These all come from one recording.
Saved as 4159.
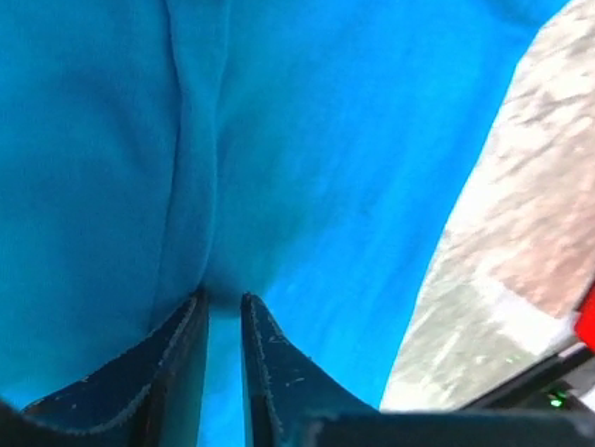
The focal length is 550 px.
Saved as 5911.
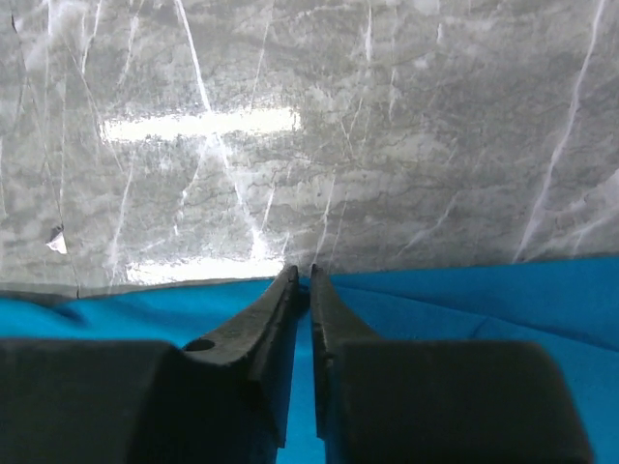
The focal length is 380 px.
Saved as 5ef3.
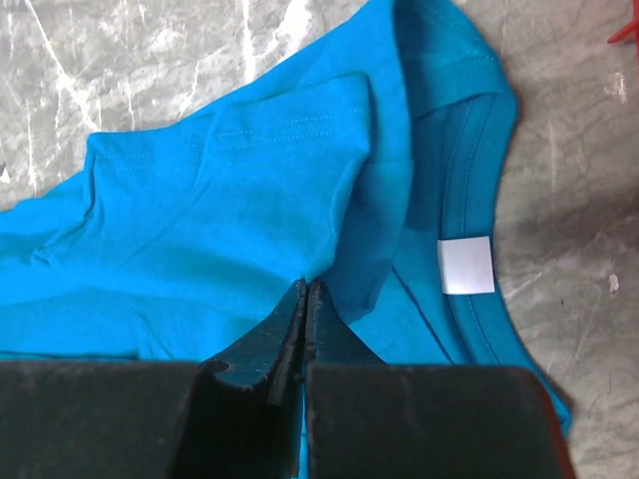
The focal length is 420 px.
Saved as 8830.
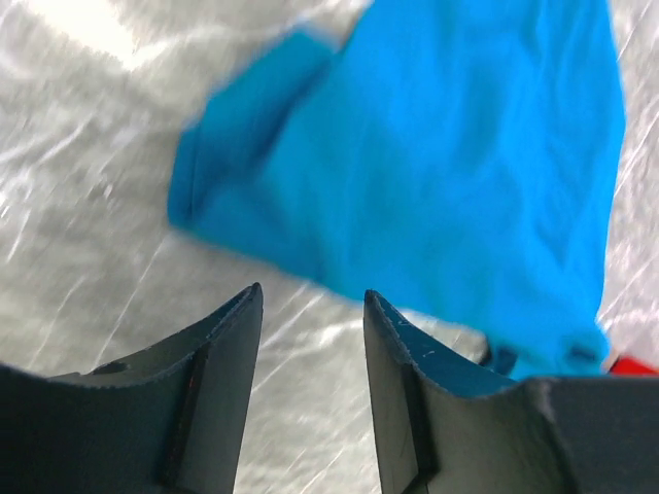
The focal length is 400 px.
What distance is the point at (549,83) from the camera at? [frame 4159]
Approximately 18.8 cm
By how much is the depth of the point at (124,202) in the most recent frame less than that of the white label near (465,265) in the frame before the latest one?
2.7 cm
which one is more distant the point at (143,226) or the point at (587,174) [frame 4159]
The point at (587,174)
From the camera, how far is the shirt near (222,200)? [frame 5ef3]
Approximately 21.8 cm
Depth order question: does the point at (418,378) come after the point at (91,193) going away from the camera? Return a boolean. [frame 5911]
False
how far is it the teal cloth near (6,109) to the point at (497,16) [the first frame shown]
Approximately 12.2 cm
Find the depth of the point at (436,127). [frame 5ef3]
Approximately 18.2 cm
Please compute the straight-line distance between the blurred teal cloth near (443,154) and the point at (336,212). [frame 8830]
Approximately 7.6 cm
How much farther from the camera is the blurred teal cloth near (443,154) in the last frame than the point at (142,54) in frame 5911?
8.4 cm
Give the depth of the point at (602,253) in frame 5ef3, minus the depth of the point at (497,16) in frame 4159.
2.3 cm
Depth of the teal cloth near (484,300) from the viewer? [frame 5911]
Approximately 14.9 cm
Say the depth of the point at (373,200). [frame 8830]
Approximately 20.9 cm
